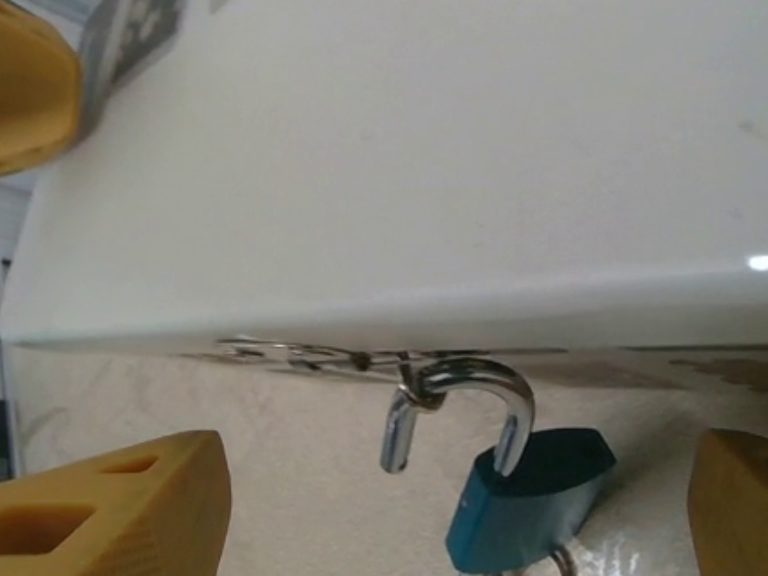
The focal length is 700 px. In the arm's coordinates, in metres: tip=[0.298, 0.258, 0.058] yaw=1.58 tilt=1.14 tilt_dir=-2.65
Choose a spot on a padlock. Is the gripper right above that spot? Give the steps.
Padlock: pixel (512, 518)
Spot straight below the gripper: (582, 489)
Error right in the image ≈ -0.009 m
Error up in the image ≈ -0.004 m
Image right, in the arm's axes = (cos(yaw), sin(yaw)) = (cos(1.58), sin(1.58)) = (-0.009, 1.000)
Image up, in the arm's axes = (-sin(yaw), cos(yaw)) = (-1.000, -0.009)
Move = error right · image right + error up · image up = -0.009 · (-0.009, 1.000) + (-0.004) · (-1.000, -0.009) = (0.004, -0.009) m
New position = tip + move = (0.298, 0.258) + (0.004, -0.009) = (0.302, 0.249) m
Distance to move = √(0.004² + (-0.009)²) = 0.010 m
Lined up (within 0.02 m)? 0.010 < 0.02, so yes
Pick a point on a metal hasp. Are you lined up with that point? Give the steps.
Metal hasp: pixel (488, 379)
Spot straight below the gripper: (582, 489)
Error right in the image ≈ 0.010 m (as if seen from straight overhead; perspective puts the point's pixel left of the landing spot)
Error up in the image ≈ 0.011 m
Image right, in the arm's axes = (cos(yaw), sin(yaw)) = (cos(1.58), sin(1.58)) = (-0.009, 1.000)
Image up, in the arm's axes = (-sin(yaw), cos(yaw)) = (-1.000, -0.009)
Move = error right · image right + error up · image up = 0.010 · (-0.009, 1.000) + 0.011 · (-1.000, -0.009) = (-0.011, 0.010) m
New position = tip + move = (0.298, 0.258) + (-0.011, 0.010) = (0.287, 0.268) m
Distance to move = √((-0.011)² + 0.010²) = 0.015 m
Lined up (within 0.02 m)? 0.015 < 0.02, so yes
